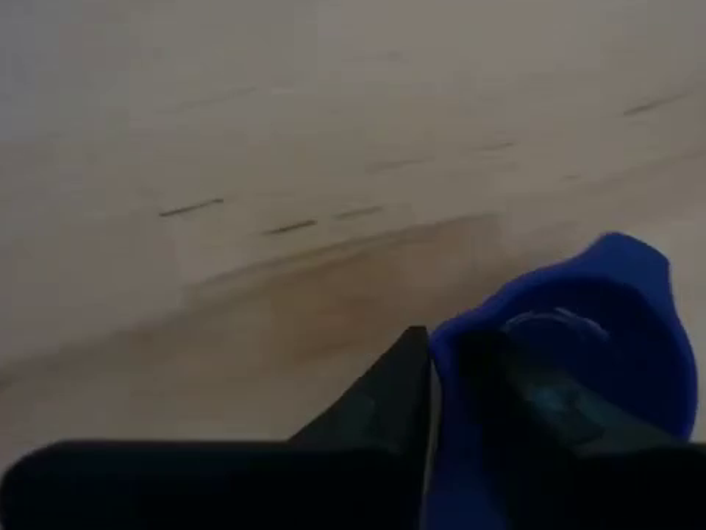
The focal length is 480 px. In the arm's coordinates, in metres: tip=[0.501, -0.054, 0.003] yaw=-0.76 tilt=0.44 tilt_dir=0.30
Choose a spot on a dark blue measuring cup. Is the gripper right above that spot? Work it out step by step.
Dark blue measuring cup: pixel (586, 314)
Where the gripper would land: (459, 353)
Gap right in the image ≈ 0.027 m
Gap up in the image ≈ 0.009 m
Image right, in the arm's axes = (cos(yaw), sin(yaw)) = (cos(-0.76), sin(-0.76)) = (0.725, -0.689)
Image up, in the arm's axes = (-sin(yaw), cos(yaw)) = (0.689, 0.725)
Move = gap right * image right + gap up * image up = 0.027 * (0.725, -0.689) + 0.009 * (0.689, 0.725) = (0.026, -0.012) m
New position = tip + move = (0.501, -0.054) + (0.026, -0.012) = (0.527, -0.066) m
Length of the move = sqrt(0.026^2 + (-0.012)^2) = 0.029 m
Lined up (within 0.02 m)? 0.029 >= 0.02, so no
